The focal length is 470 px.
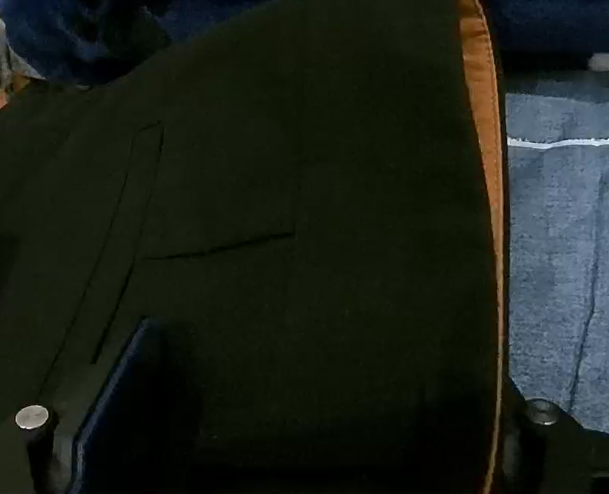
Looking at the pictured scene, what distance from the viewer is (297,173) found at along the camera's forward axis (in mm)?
125

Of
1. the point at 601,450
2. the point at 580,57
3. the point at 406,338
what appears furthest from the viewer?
the point at 580,57

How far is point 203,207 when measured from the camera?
141 mm

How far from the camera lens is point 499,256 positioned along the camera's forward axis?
0.09 metres

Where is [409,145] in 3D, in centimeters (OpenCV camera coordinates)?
(2.5, -2.4, 10.8)

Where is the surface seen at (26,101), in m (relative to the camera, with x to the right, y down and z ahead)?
(-0.183, -0.092, 0.260)

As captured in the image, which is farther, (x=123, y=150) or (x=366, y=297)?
(x=123, y=150)

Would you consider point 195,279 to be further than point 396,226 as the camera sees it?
Yes

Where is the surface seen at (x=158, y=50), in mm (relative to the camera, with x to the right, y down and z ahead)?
(-72, -96, 210)

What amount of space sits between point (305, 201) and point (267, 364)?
0.139ft

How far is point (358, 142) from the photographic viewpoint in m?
0.12

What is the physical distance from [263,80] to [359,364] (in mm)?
93

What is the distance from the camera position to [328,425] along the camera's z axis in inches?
3.61

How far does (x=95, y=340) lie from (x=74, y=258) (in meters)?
0.04

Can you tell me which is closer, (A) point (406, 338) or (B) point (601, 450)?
(B) point (601, 450)

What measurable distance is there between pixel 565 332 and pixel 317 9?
4.69 inches

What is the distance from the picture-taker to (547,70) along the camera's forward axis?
165mm

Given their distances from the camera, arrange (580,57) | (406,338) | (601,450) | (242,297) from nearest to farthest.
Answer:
1. (601,450)
2. (406,338)
3. (242,297)
4. (580,57)

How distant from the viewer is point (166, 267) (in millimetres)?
139

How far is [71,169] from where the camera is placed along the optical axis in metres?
0.20

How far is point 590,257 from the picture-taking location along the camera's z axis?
0.397 ft

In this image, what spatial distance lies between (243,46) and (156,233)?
70 millimetres
